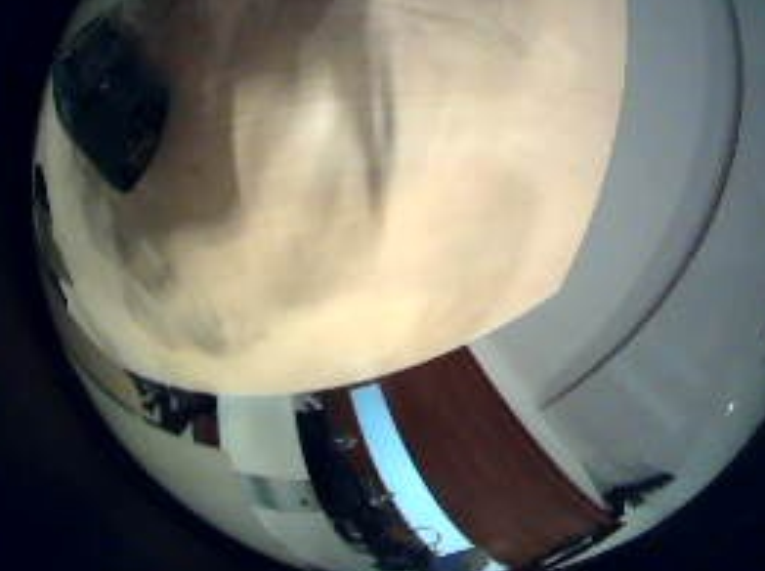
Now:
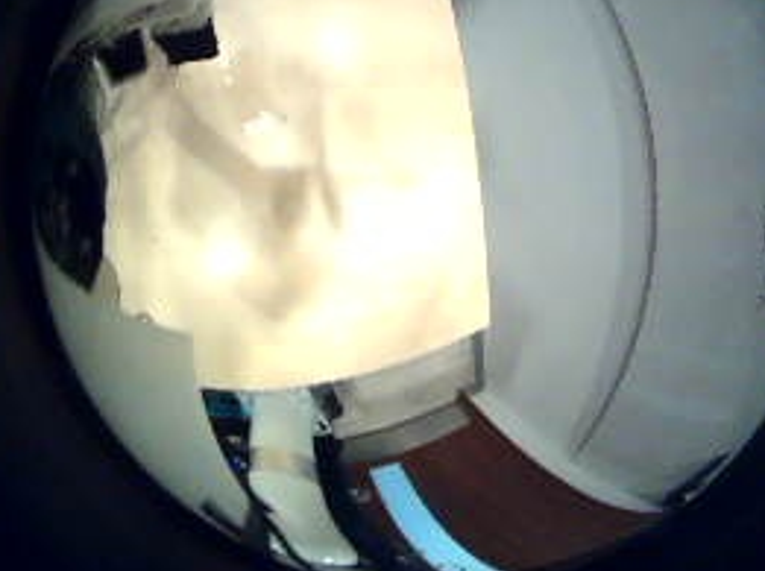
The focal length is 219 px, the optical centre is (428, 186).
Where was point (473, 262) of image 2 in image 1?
[584, 203]
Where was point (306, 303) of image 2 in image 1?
[247, 289]
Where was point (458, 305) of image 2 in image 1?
[542, 271]
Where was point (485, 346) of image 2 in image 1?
hidden
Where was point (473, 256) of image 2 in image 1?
[588, 193]
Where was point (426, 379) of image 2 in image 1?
hidden
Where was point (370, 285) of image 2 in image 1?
[418, 245]
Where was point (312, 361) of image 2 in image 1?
[284, 374]
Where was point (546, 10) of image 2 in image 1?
out of view
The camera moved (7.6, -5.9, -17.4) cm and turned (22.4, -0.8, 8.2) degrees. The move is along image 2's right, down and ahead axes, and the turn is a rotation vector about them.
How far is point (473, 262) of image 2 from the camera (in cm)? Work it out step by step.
Match in image 1: (584, 203)
Lens distortion: too large to triangulate
Estimated depth ≈ 32.7 cm
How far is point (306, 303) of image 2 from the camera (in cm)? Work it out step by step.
Match in image 1: (247, 289)
Lens distortion: too large to triangulate
Estimated depth ≈ 22.4 cm
